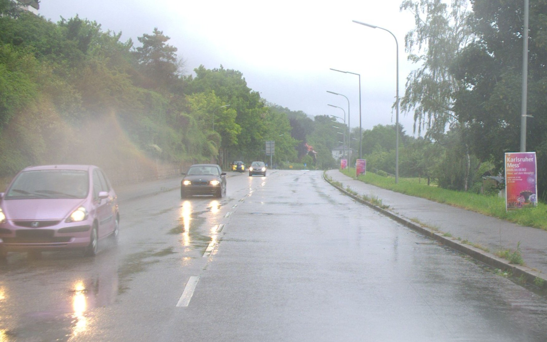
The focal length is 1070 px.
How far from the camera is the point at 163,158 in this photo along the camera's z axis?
7469 centimetres

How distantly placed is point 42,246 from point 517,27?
3022 cm

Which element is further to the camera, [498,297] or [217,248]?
[217,248]

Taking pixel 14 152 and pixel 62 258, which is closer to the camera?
pixel 62 258

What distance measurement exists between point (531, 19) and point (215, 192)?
1487 cm

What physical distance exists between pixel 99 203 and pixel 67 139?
22.4m

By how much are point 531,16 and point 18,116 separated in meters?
21.5

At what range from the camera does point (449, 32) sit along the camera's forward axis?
244ft

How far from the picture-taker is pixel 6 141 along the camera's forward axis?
32697mm

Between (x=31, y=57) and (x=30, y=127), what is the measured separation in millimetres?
2560

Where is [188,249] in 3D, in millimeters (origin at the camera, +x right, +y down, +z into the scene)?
(-1512, 1374, 19031)

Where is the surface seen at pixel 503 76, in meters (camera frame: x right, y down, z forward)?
(9.36, -3.83, 43.67)

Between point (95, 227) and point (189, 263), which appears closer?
point (189, 263)

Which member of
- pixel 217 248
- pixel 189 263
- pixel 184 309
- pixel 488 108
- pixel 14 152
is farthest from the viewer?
pixel 488 108

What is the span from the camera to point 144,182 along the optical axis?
62.6 metres

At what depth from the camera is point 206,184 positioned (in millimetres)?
44930

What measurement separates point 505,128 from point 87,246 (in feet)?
93.2

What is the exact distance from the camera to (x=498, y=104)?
4039 centimetres

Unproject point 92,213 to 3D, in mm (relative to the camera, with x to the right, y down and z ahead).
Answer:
(-3021, 705, 17922)

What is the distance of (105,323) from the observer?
33.3 feet

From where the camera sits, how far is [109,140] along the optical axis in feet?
179

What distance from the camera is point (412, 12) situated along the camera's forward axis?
7481 centimetres

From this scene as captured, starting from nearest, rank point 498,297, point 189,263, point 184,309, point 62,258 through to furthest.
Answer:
point 184,309 < point 498,297 < point 189,263 < point 62,258
